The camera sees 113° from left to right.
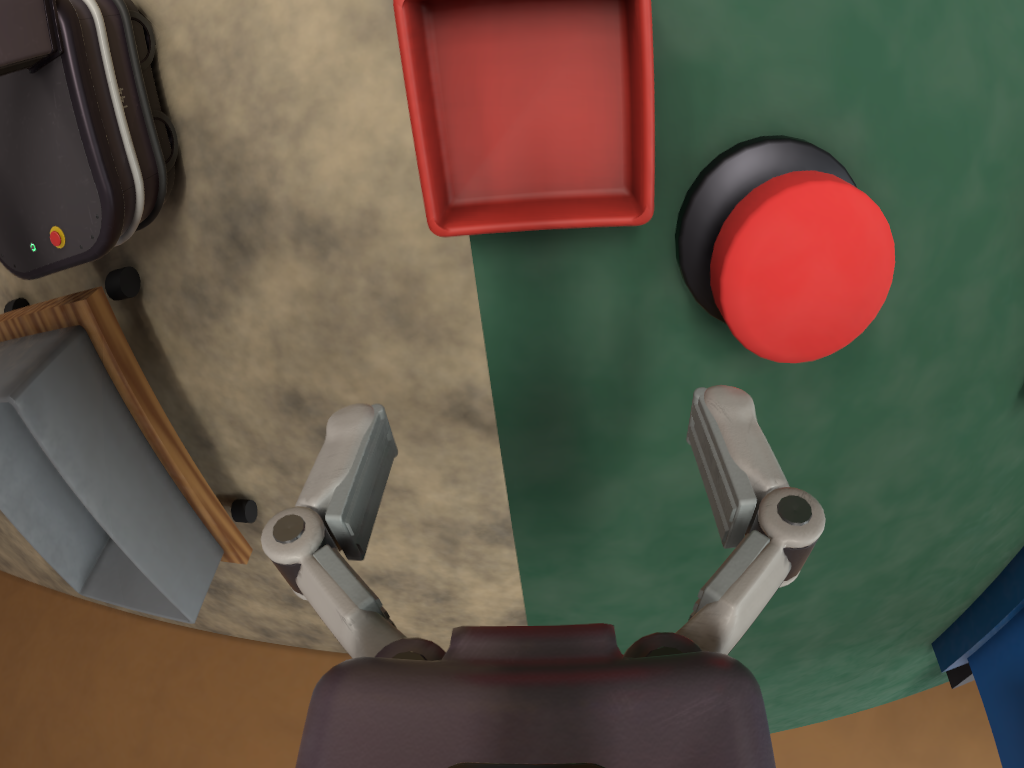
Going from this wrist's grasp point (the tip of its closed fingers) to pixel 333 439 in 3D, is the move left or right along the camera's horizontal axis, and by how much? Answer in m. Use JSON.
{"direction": "left", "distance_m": 0.045}

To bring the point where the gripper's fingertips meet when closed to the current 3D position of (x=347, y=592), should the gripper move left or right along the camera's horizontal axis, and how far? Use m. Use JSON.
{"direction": "left", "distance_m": 0.033}

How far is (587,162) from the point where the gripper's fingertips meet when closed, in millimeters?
114

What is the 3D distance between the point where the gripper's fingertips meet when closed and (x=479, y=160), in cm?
11.5

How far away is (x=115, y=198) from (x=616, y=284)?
93.5 centimetres

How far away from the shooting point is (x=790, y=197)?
0.483 feet

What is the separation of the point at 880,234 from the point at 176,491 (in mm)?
1543

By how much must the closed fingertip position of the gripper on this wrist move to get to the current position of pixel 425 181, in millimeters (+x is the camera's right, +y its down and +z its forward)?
(-36, -77, 47)

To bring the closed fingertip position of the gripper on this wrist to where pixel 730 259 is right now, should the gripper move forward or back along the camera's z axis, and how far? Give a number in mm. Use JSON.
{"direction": "forward", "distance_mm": 44}

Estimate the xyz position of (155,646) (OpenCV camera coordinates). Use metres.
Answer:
(-2.119, 1.560, 2.316)

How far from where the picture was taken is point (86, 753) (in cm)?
168.6

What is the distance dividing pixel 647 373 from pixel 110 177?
0.95m

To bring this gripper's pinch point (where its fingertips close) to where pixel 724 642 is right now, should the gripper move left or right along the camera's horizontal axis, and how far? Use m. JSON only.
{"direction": "right", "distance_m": 0.026}

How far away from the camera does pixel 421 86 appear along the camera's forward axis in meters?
0.15

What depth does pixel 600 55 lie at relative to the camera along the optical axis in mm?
158

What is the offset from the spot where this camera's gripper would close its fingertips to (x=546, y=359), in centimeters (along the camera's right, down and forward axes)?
(1.0, -2.0, 12.4)

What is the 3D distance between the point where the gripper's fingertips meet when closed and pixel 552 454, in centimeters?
16.6

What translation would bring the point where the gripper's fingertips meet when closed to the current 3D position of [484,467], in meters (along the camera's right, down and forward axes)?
(-0.082, 0.221, 1.300)

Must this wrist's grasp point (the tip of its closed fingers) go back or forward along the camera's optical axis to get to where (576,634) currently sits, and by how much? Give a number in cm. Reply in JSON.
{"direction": "back", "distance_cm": 5.9}

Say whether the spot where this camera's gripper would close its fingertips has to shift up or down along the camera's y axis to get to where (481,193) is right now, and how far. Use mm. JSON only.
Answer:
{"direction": "up", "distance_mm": 82}
